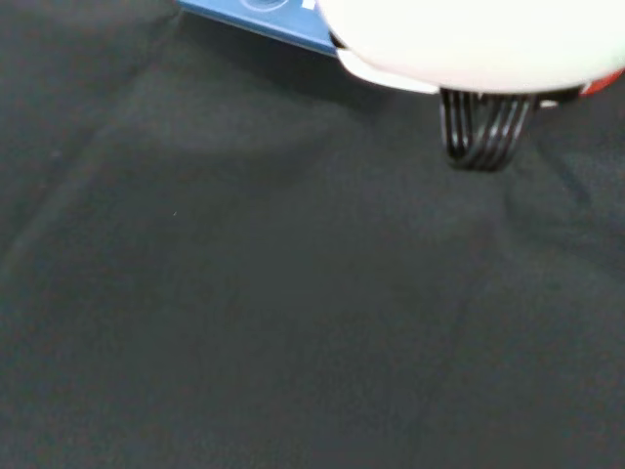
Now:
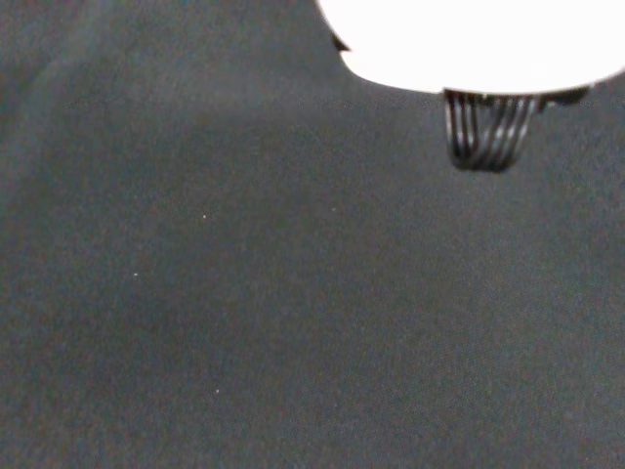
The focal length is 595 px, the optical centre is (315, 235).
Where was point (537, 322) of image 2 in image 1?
[375, 293]
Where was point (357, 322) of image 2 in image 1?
[266, 286]
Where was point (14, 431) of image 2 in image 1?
[71, 328]
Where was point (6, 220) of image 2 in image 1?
[84, 218]
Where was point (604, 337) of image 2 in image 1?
[415, 305]
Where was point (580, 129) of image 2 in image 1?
[428, 178]
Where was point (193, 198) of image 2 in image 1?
[185, 211]
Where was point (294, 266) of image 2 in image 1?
[235, 252]
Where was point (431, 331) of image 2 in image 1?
[308, 294]
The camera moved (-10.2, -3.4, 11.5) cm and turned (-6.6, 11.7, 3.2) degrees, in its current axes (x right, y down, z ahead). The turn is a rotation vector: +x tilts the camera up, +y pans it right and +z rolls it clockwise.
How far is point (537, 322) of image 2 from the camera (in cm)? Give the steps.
In image 1: (375, 293)
Lens distortion: small
Without the rotation = (375, 293) rotated by (6.6, -11.7, -3.2) degrees = (254, 224)
Shift in x = 254 − 537 = -283 px
Pixels from centre = 254 − 315 = -61 px
Depth = (focal length × move right − pixels from centre × move ahead) ÷ shift = (595 × (-10.2) − (-61) × 11.5) ÷ (-283) = (-6069 − (-701.5)) ÷ (-283) = -5367.5 ÷ (-283) = 19.0 cm
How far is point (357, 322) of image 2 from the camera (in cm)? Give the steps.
In image 1: (266, 286)
Lens distortion: small
Without the rotation = (266, 286) rotated by (6.6, -11.7, -3.2) degrees = (141, 224)
Shift in x = 141 − 357 = -216 px
Pixels from centre = 141 − 315 = -174 px
Depth = (focal length × move right − pixels from centre × move ahead) ÷ shift = (595 × (-10.2) − (-174) × 11.5) ÷ (-216) = (-6069 − (-2001)) ÷ (-216) = -4068 ÷ (-216) = 18.8 cm
